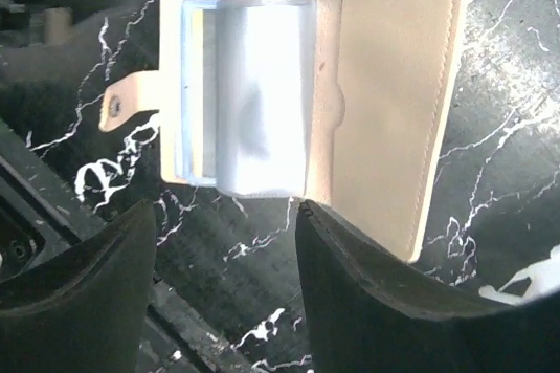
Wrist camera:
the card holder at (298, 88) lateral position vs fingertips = Right by 0.037 m
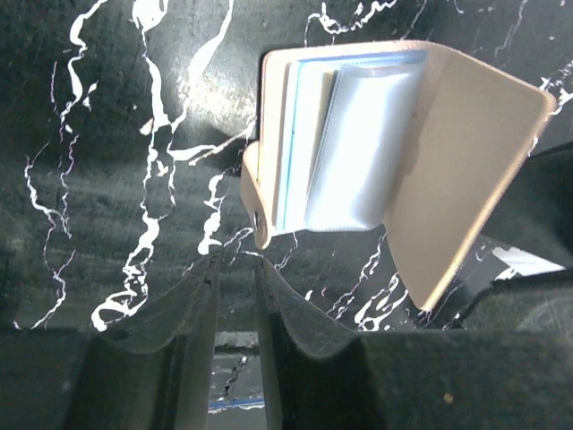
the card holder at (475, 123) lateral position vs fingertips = Right by 0.096 m
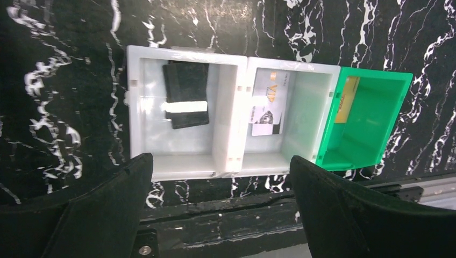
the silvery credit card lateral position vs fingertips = Right by 0.075 m
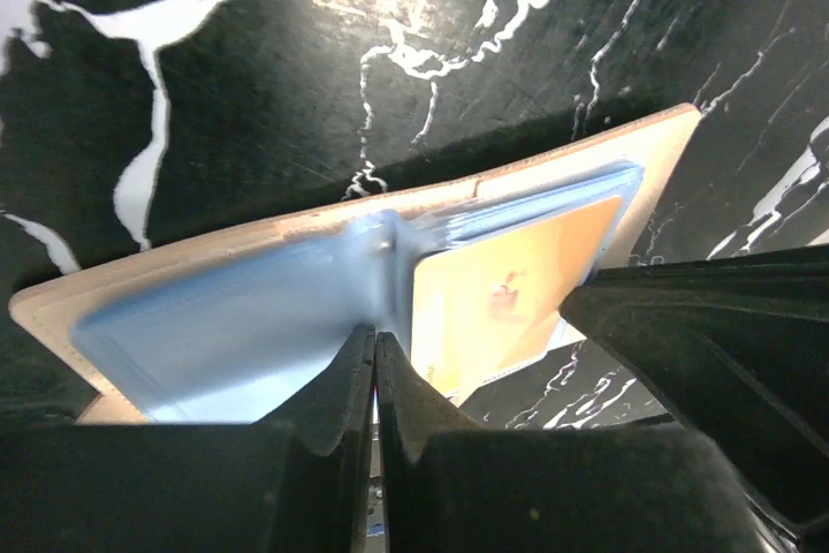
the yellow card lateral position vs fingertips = Right by 0.033 m
